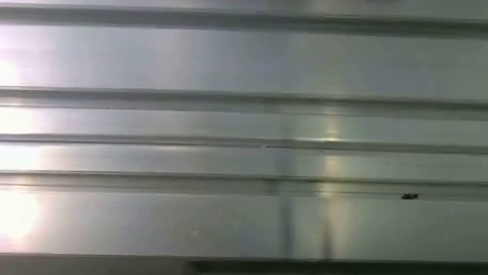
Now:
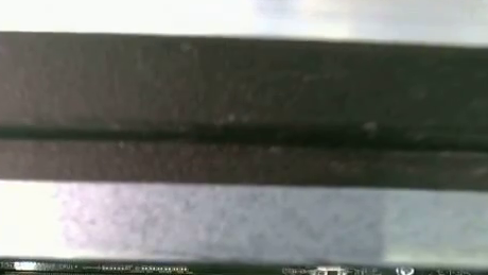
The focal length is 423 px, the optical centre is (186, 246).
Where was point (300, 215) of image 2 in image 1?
out of view
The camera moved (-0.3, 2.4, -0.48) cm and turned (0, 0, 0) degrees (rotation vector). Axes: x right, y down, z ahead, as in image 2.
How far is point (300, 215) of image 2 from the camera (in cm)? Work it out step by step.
Match in image 1: out of view, so can't triangulate
Estimated depth ~ 3.4 cm
